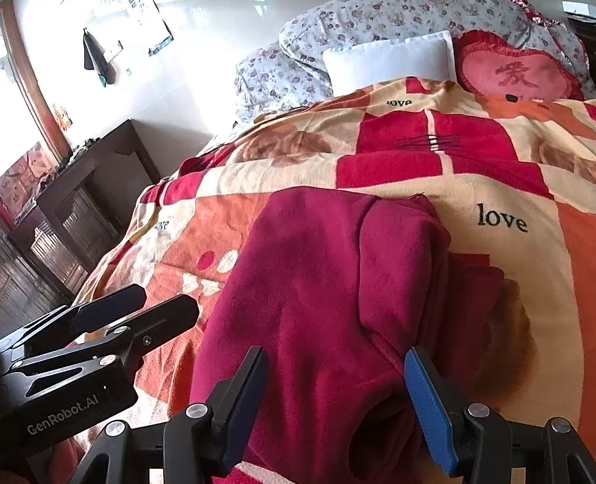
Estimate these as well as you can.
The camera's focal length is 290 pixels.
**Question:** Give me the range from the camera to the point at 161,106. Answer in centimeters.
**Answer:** Approximately 147.8 centimeters.

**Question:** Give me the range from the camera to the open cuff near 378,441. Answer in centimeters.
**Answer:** Approximately 12.6 centimeters.

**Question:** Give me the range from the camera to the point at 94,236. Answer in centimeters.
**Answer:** Approximately 199.5 centimeters.

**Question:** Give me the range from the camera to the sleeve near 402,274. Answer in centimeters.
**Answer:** Approximately 18.4 centimeters.

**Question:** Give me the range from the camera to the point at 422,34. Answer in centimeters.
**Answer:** Approximately 70.1 centimeters.

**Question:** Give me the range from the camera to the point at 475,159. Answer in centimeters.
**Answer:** Approximately 29.1 centimeters.

